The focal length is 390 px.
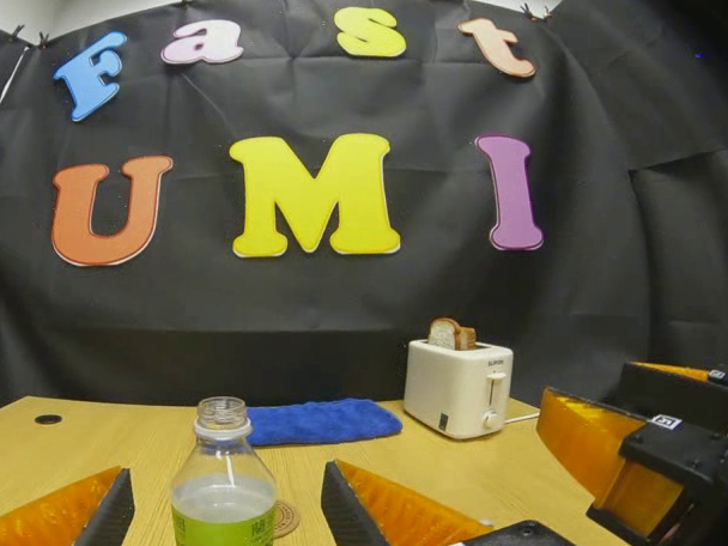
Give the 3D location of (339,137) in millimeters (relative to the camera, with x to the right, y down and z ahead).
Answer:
(-32, -326, 776)

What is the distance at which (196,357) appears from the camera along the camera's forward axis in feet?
2.113

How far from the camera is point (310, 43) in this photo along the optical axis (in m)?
0.815

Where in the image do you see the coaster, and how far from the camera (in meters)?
(284, 517), 0.294 meters

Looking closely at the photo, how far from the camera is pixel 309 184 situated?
0.745m

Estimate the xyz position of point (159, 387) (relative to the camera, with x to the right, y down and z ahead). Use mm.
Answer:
(-384, 252, 629)

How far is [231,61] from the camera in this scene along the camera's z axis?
0.781m

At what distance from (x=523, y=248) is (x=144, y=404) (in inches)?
35.48

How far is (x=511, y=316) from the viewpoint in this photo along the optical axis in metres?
0.827

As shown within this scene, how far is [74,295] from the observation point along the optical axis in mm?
599

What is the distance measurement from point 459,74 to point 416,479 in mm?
988

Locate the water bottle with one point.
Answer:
[222, 529]

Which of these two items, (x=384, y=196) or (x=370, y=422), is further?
(x=384, y=196)

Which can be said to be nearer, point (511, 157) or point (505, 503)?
point (505, 503)

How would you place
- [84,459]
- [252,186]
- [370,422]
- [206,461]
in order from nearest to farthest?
[206,461] → [84,459] → [370,422] → [252,186]

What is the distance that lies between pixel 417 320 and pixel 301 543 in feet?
1.781

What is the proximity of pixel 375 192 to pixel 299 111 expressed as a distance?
259 millimetres

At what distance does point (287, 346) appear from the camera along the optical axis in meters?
0.679

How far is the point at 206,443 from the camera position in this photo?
0.485ft
